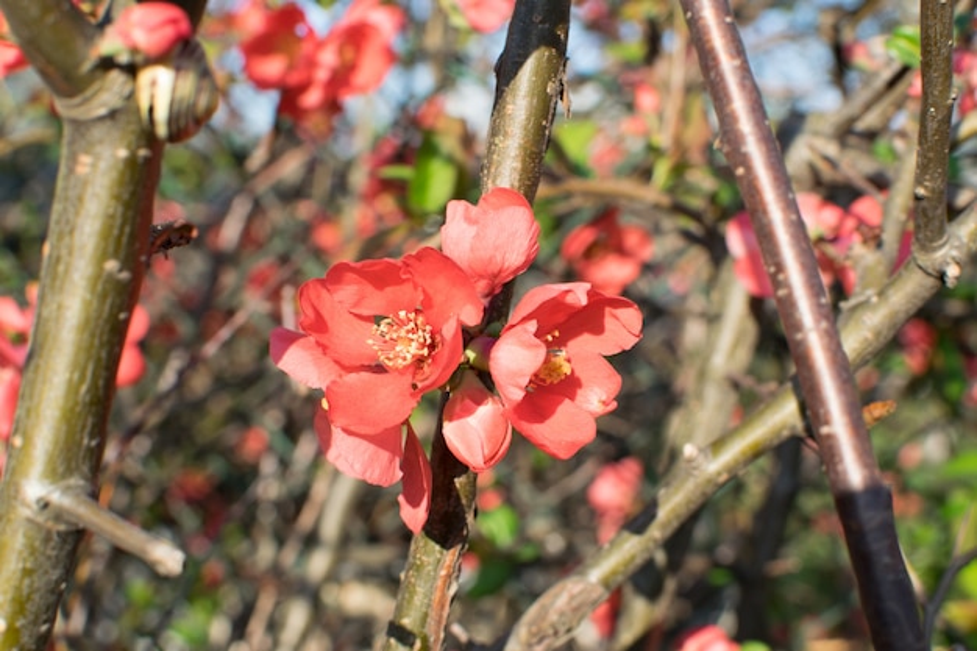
(1) Tell me the distance from the viewpoint to the blossom cluster @ column 453, row 353. Answer in a sentence.
Solution: The blossom cluster @ column 453, row 353 sits about 27.9 cm away.
(2) What's the depth to the red blossom @ column 562, row 362? Answer in a sentence.
Solution: Its depth is about 30.0 cm.
(3) Give me the range from the camera to the red flower @ column 386, row 334. Answer in a sentence.
Solution: The depth is 31.3 cm.
(4) camera to the flower petal @ column 492, row 238 distance pls
Tell me briefly.
Solution: Depth: 28.4 cm.
(5) How far back from the lens is the spot at pixel column 743, row 92? Tell me briefly.
Solution: Approximately 26.0 cm.
(6) please estimate depth for the spot at pixel column 721, row 38
Answer in a sentence.
Solution: It's about 26.2 cm away.
